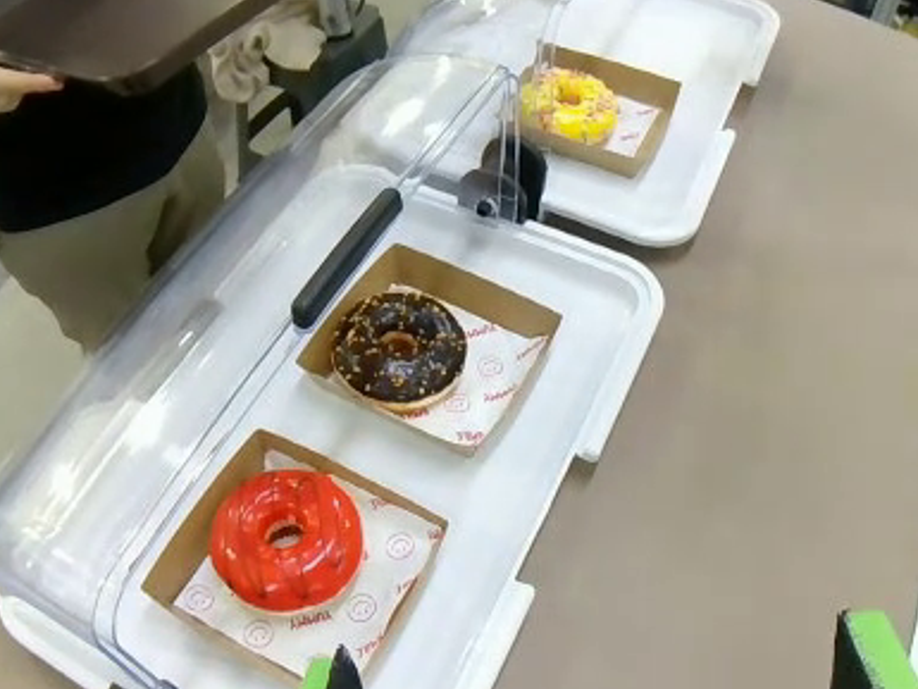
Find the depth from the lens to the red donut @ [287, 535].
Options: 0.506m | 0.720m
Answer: 0.506m
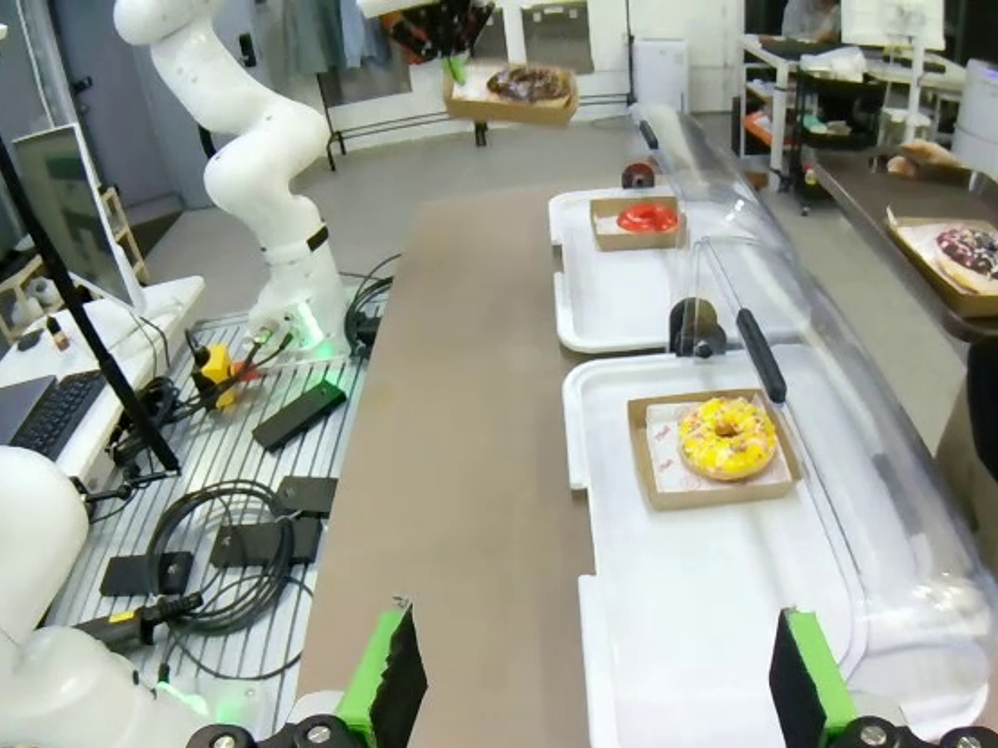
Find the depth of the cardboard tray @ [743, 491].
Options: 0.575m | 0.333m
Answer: 0.575m
